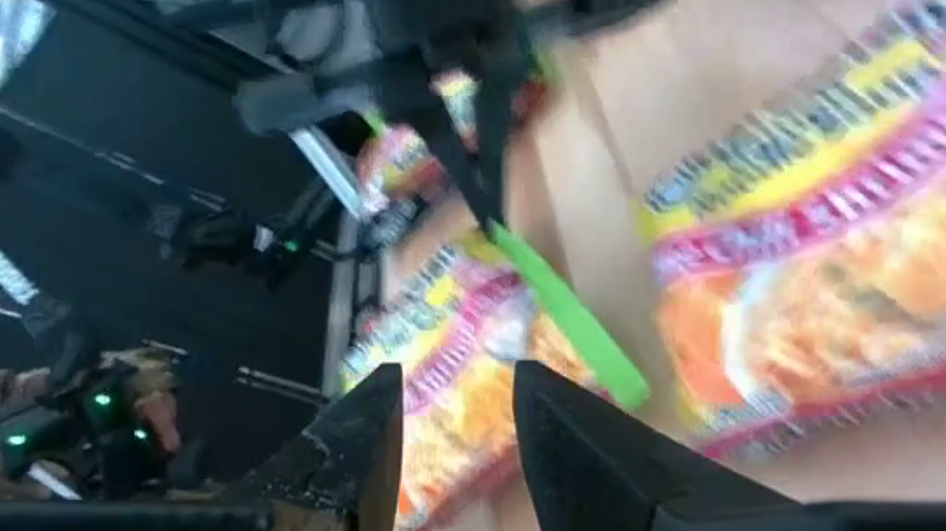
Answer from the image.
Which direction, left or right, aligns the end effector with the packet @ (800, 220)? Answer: right
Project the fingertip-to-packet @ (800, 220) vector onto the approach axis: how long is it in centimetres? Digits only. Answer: 5.5
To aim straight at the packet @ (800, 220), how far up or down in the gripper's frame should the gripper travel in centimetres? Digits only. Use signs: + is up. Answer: 1.9
